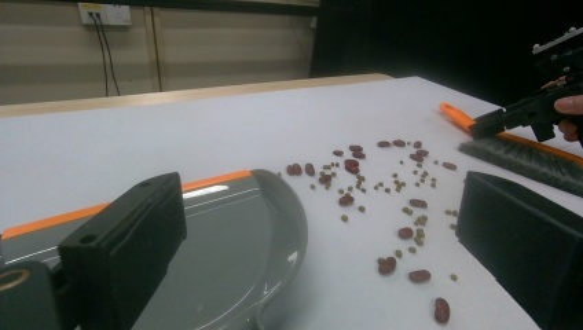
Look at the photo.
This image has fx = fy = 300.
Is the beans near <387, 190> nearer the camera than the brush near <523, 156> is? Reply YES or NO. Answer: YES.
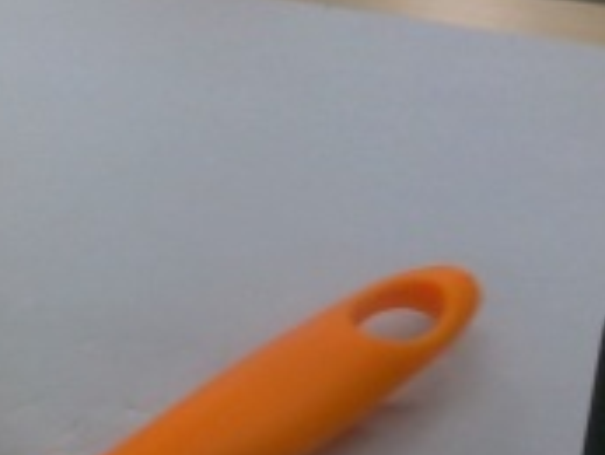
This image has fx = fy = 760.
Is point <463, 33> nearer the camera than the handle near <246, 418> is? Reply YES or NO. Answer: NO.
